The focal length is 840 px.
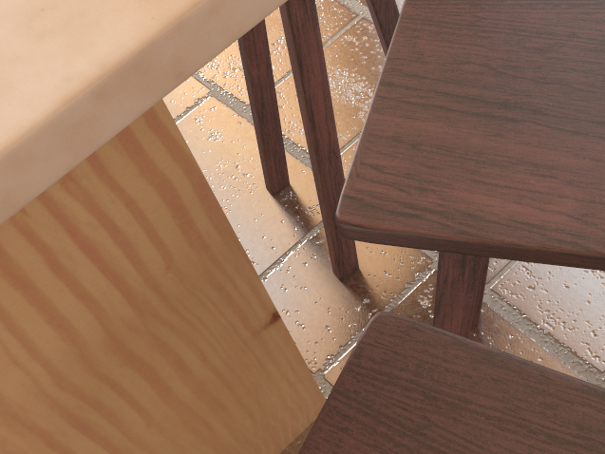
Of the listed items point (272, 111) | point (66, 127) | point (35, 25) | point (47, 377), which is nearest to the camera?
point (66, 127)

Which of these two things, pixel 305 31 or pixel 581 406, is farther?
pixel 305 31

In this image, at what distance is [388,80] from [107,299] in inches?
17.5

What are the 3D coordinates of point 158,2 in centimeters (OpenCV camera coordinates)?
(-8, -12, 48)

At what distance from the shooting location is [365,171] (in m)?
0.89

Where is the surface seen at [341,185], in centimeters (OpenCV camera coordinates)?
(8, -8, 165)

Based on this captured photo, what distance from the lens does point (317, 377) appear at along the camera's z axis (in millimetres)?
1719

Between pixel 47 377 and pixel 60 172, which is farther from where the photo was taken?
pixel 47 377

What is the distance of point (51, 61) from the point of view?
470 millimetres

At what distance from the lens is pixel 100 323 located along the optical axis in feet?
3.58

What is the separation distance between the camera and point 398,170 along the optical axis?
884 mm

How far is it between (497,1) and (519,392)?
493 millimetres

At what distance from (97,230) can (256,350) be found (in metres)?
0.46

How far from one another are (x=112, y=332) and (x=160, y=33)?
717 millimetres

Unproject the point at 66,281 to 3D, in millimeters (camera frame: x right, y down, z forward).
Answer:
(-279, 65, 1012)

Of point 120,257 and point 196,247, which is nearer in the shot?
point 120,257

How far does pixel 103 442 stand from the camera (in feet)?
4.06

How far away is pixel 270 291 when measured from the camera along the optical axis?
187cm

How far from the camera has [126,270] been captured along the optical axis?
107 cm

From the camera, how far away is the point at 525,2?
0.98 m

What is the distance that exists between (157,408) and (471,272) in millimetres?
549

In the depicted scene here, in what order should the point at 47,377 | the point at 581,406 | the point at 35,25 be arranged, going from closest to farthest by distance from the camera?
the point at 35,25 → the point at 581,406 → the point at 47,377

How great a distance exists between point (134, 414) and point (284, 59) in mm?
1265
